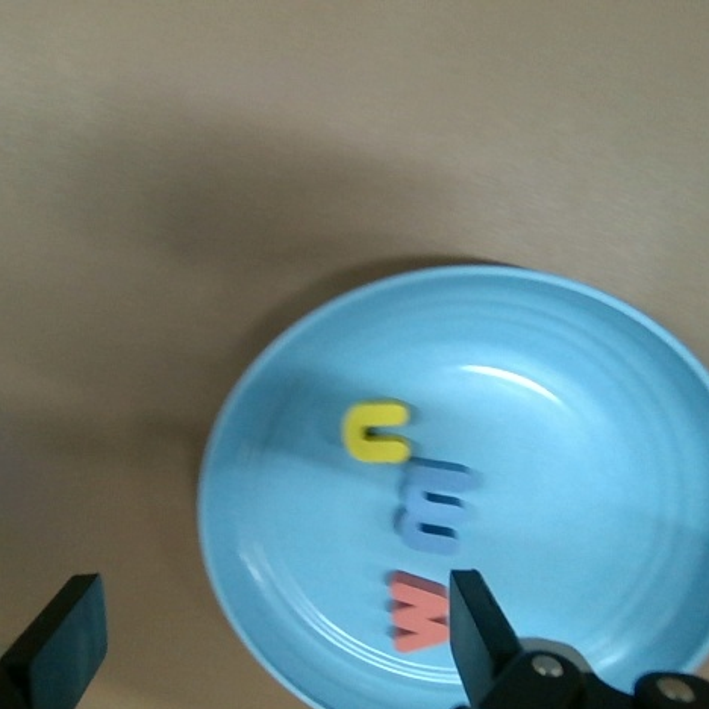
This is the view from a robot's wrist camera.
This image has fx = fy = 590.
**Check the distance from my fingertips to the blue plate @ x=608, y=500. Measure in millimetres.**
Roughly 137 millimetres.

